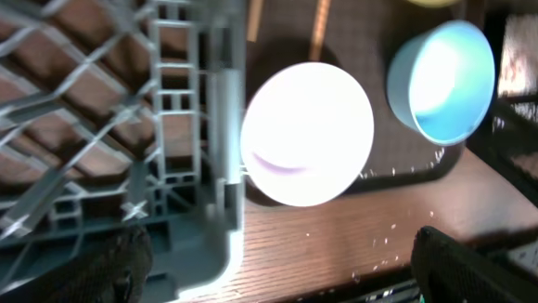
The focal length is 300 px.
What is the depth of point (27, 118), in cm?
18.3
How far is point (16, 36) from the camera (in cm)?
19.1
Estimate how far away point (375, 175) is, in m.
0.345
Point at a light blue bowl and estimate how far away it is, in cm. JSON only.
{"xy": [441, 67], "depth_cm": 34.4}
